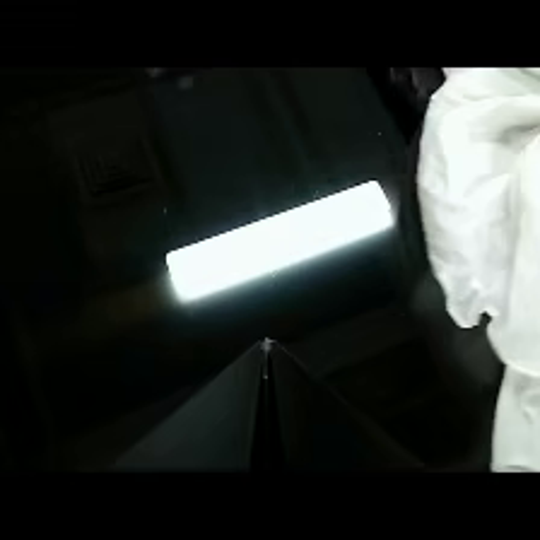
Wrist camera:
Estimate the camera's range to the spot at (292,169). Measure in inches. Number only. 21.4
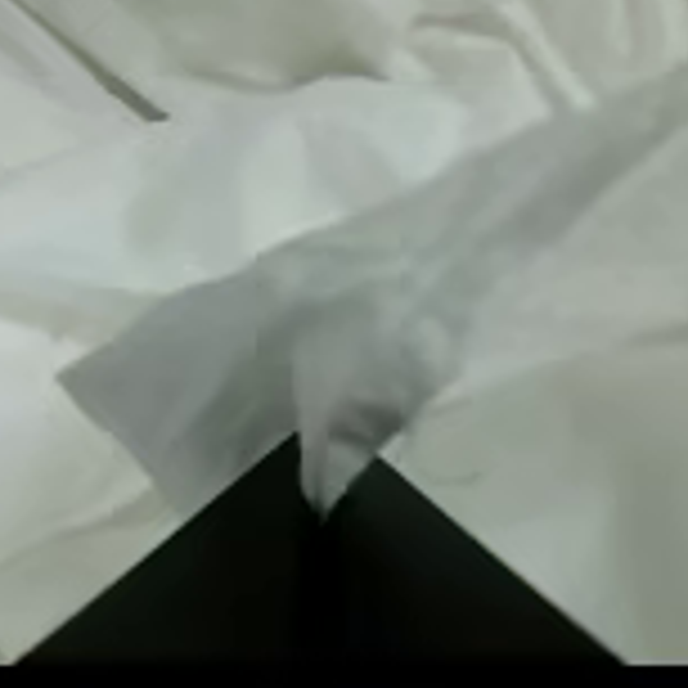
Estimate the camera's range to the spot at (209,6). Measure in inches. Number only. 13.3
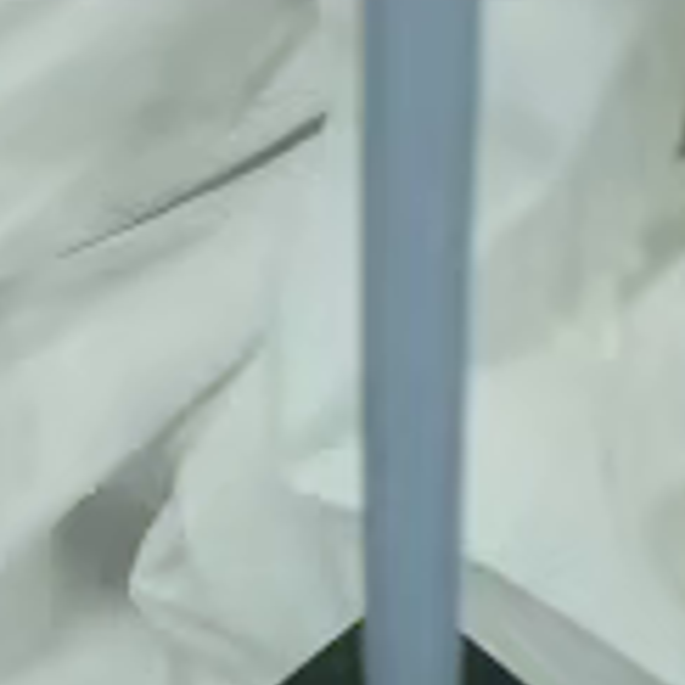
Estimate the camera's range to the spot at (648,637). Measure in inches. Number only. 11.8
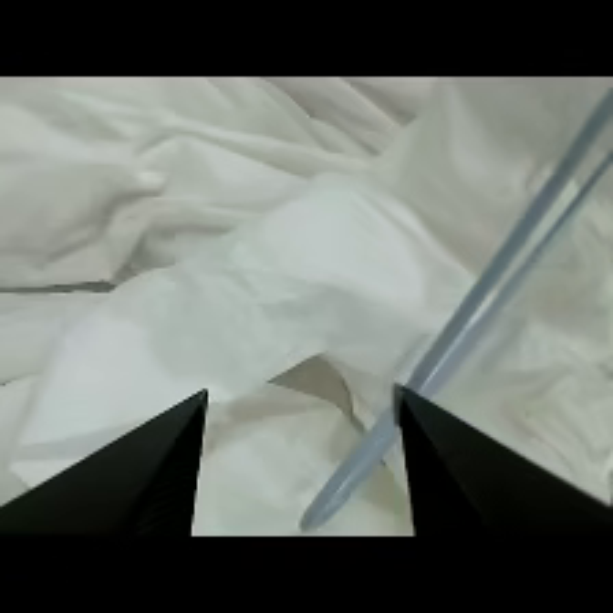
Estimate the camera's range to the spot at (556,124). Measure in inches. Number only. 17.2
